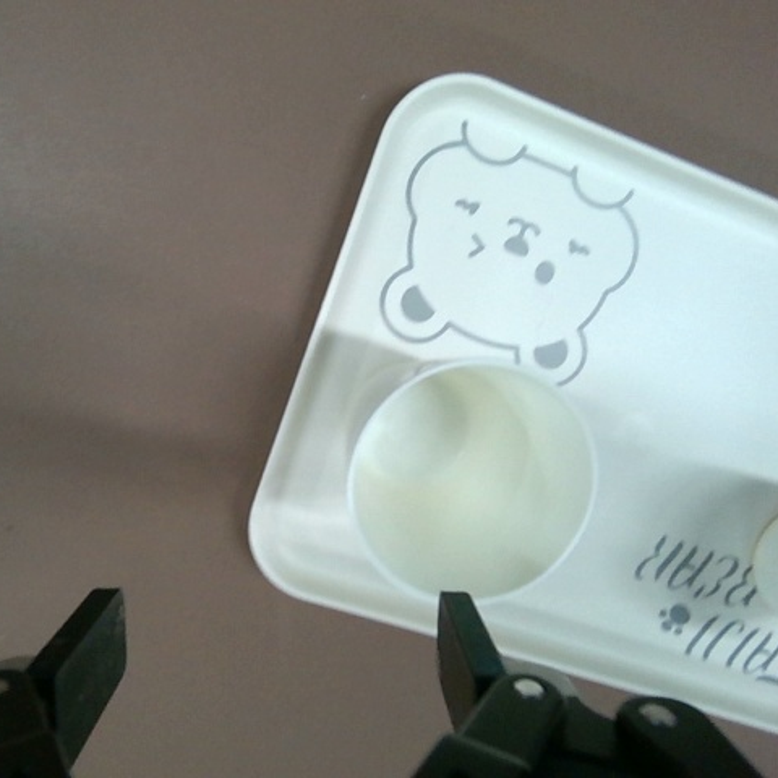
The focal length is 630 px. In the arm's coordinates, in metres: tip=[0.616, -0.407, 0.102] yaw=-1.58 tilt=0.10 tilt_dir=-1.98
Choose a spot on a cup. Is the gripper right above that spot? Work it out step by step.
Cup: at (470, 478)
Where the gripper would land: (272, 514)
Error right in the image ≈ 0.086 m
Error up in the image ≈ 0.011 m
Image right, in the arm's axes = (cos(yaw), sin(yaw)) = (cos(-1.58), sin(-1.58)) = (-0.009, -1.000)
Image up, in the arm's axes = (-sin(yaw), cos(yaw)) = (1.000, -0.009)
Move = error right * image right + error up * image up = 0.086 * (-0.009, -1.000) + 0.011 * (1.000, -0.009) = (0.010, -0.086) m
Goal = tip + move = (0.616, -0.407) + (0.010, -0.086) = (0.626, -0.493) m
Distance to move = sqrt(0.010^2 + (-0.086)^2) = 0.087 m
Lined up (within 0.02 m)? 0.087 >= 0.02, so no
